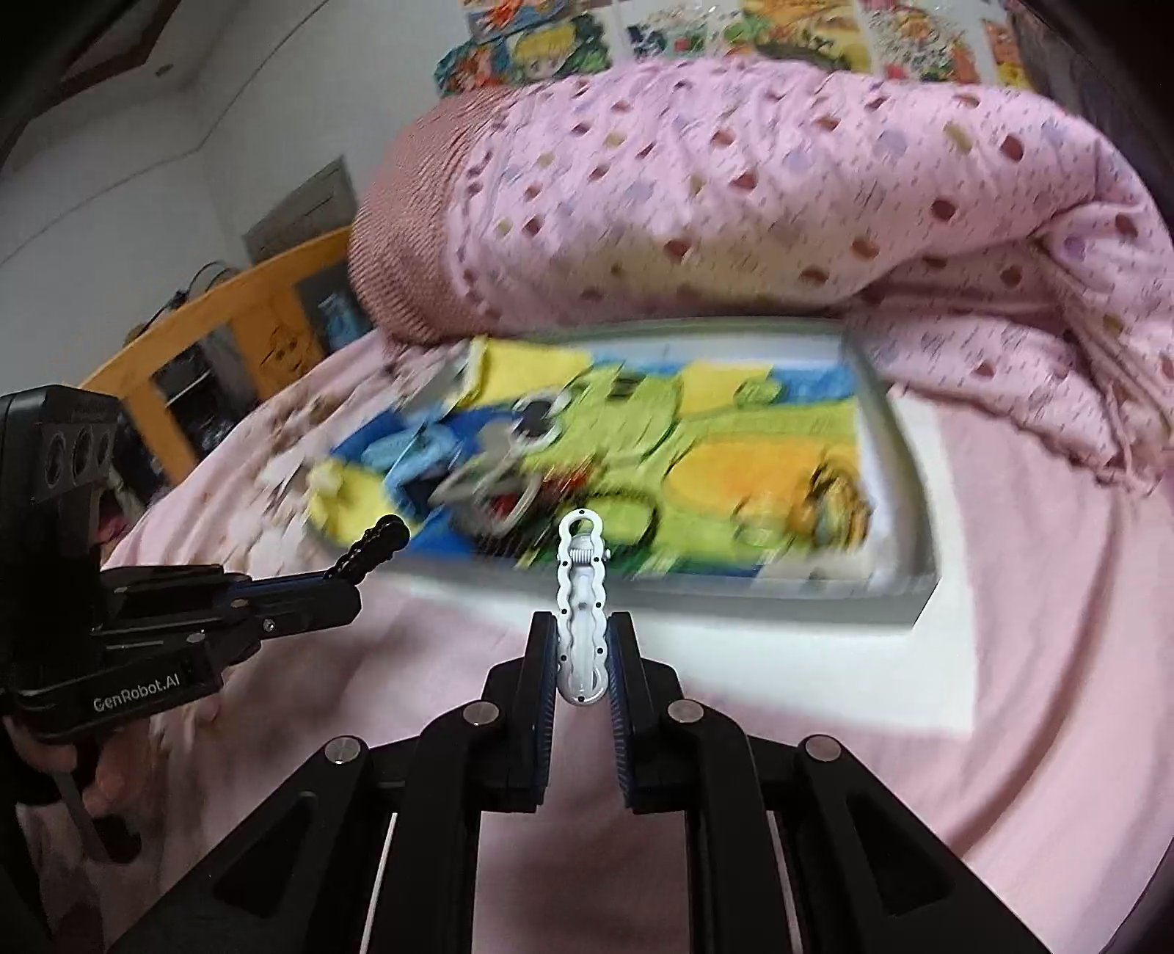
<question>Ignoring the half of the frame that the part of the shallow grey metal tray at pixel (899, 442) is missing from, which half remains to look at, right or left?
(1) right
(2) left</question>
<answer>(1)</answer>
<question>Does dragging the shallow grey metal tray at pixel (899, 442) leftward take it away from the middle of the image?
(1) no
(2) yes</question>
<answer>(1)</answer>
